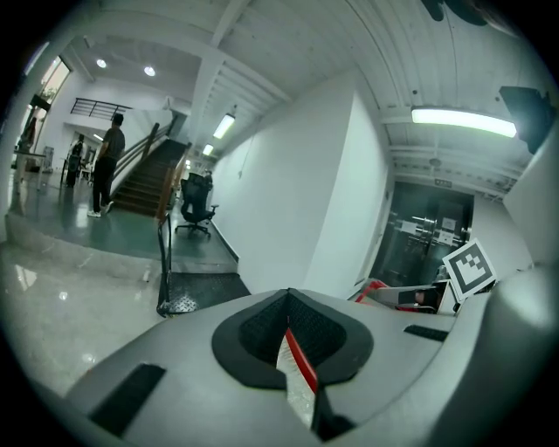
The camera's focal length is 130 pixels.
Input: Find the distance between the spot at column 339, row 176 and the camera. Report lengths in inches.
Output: About 35.8 inches.
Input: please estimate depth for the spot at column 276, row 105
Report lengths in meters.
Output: 1.877 meters from the camera.
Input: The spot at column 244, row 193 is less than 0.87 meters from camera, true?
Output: No.
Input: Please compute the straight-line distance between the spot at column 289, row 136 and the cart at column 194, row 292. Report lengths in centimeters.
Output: Around 202.8 centimeters, point to point.
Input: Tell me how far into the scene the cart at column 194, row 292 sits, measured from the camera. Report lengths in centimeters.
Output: 110.0 centimeters.
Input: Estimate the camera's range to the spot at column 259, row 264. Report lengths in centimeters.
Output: The depth is 139.0 centimeters.
